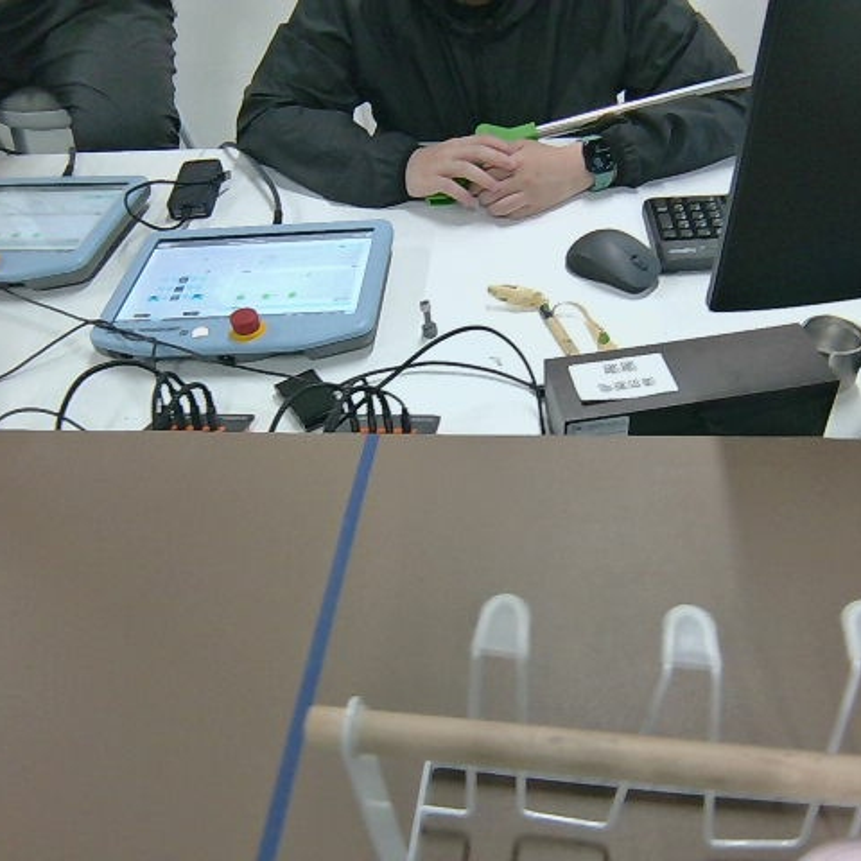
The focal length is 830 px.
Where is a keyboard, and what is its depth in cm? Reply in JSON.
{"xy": [684, 225], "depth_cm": 93.7}
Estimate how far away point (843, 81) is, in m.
0.501
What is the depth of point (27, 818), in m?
0.425
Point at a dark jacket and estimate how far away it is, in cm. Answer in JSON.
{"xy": [440, 67], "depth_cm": 107.6}
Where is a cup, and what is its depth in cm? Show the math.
Position in the image: (838, 339)
Endpoints: (824, 316), (859, 366)
Span in the image = sqrt((859 - 824)^2 + (366 - 316)^2) = 61 px
Real span: about 5.4 cm
Distance from the camera = focal length * real span / span in the image = 830 * 5.4 / 61 = 73.5 cm
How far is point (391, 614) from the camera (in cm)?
49.7
